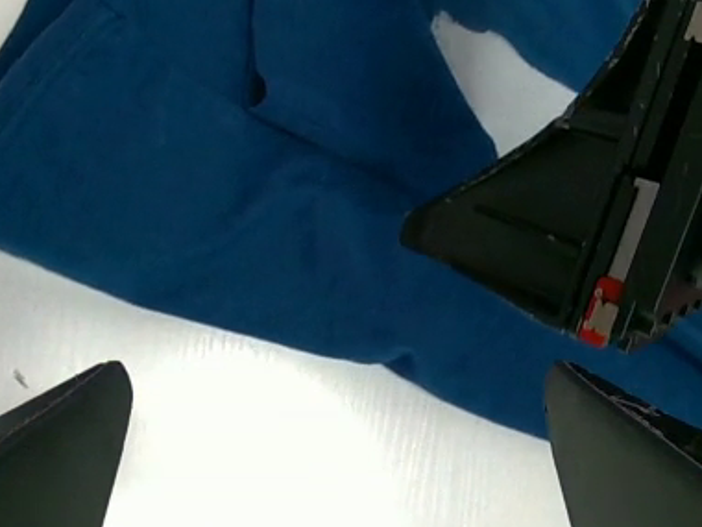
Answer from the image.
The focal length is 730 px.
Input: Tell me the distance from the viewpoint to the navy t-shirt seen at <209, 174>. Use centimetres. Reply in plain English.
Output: The navy t-shirt seen at <209, 174> sits 28.7 cm from the camera.
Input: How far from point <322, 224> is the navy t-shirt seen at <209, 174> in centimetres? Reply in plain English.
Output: Taking depth into account, the navy t-shirt seen at <209, 174> and point <322, 224> are 5.2 cm apart.
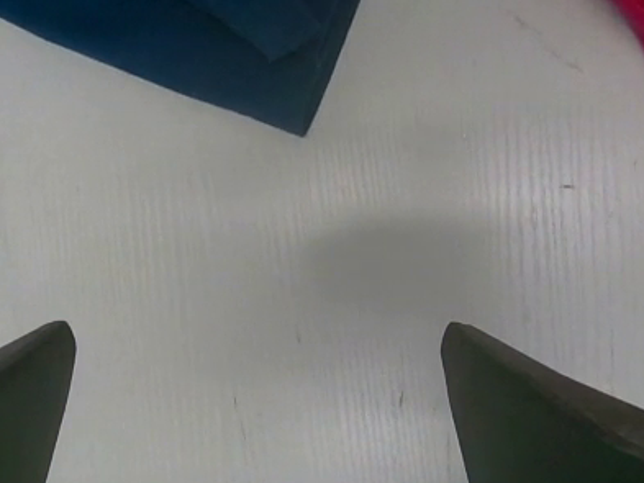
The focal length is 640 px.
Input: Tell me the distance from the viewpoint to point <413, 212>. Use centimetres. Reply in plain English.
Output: Point <413, 212> sits 29.9 cm from the camera.
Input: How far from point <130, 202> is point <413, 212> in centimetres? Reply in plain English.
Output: Taking depth into account, point <413, 212> and point <130, 202> are 14.2 cm apart.
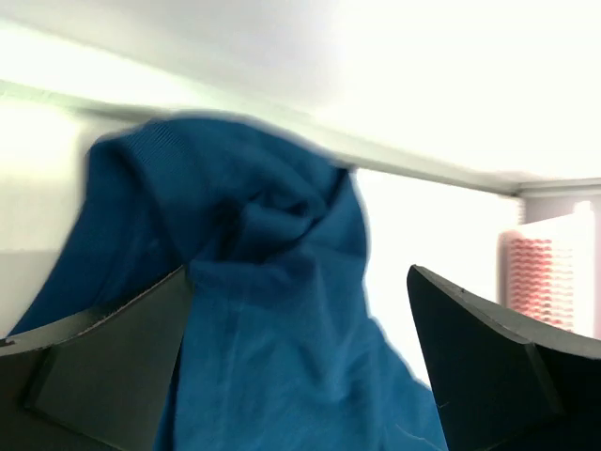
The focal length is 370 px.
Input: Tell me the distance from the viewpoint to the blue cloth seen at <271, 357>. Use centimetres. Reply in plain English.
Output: The blue cloth seen at <271, 357> sits 19.2 cm from the camera.
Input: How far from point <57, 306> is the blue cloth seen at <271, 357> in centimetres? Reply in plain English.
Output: Taking depth into account, the blue cloth seen at <271, 357> and point <57, 306> are 10.3 cm apart.
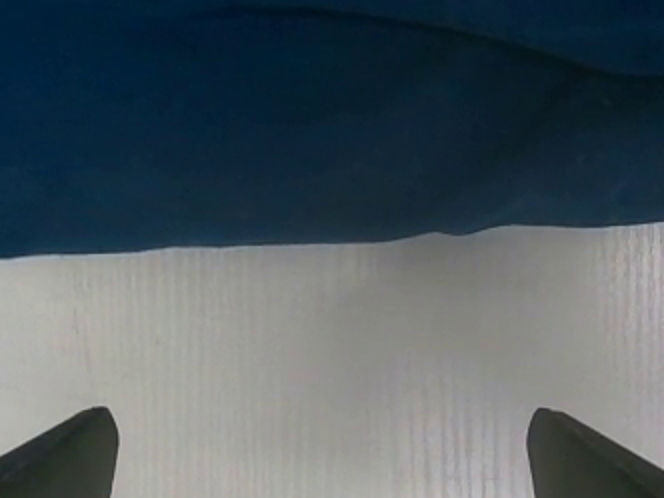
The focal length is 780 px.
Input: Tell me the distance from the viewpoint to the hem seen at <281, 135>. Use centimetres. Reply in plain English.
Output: The hem seen at <281, 135> sits 26.3 cm from the camera.
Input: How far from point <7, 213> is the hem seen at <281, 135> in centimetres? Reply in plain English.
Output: Taking depth into account, the hem seen at <281, 135> and point <7, 213> are 11.1 cm apart.
